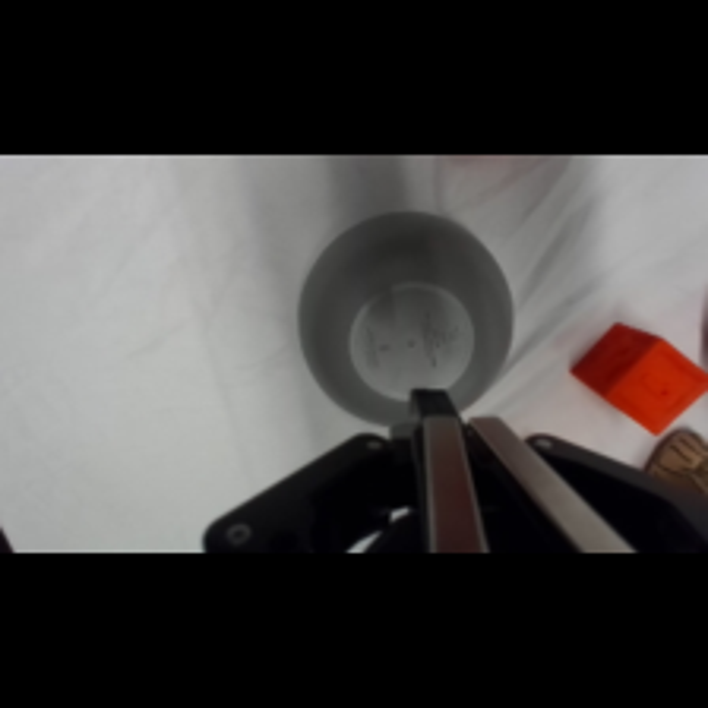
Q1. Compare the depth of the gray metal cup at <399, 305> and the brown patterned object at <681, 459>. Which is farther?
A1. brown patterned object

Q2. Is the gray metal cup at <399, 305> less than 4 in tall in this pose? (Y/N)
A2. Y

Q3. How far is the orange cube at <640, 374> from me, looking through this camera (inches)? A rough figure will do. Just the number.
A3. 11

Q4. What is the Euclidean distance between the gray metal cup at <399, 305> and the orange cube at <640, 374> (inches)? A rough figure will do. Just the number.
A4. 7

